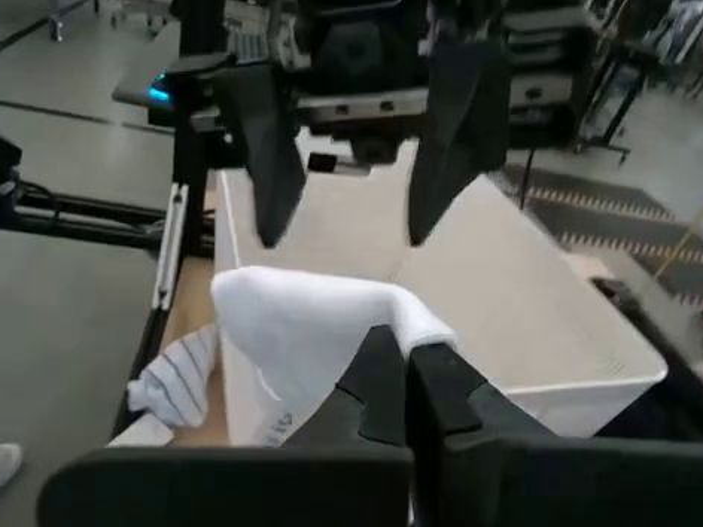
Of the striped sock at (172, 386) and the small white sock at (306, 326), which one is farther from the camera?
The striped sock.

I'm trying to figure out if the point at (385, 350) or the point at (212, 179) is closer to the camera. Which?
The point at (385, 350).

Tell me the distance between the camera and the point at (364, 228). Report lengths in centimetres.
63.2 centimetres.

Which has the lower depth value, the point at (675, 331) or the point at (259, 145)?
The point at (259, 145).

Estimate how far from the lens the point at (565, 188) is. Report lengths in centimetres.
366.5 centimetres.

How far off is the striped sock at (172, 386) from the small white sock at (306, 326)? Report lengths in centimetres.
33.2 centimetres.

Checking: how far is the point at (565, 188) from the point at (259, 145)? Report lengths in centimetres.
386.9 centimetres.

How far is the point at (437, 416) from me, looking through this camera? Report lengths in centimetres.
6.8 centimetres.

